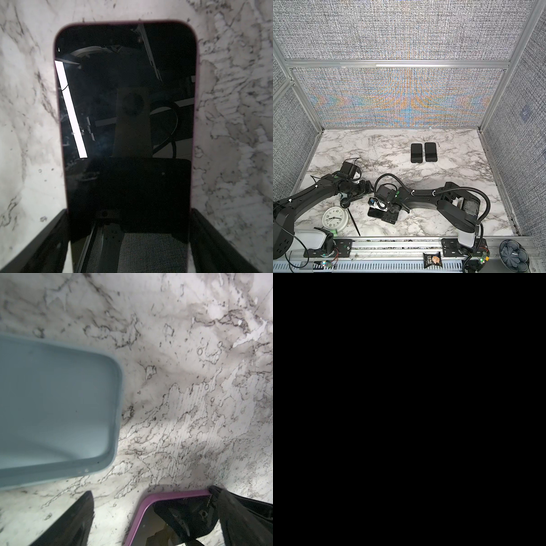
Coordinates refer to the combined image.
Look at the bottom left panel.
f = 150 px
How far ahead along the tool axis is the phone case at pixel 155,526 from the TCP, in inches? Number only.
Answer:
1.1
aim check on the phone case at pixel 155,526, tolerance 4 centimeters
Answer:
No
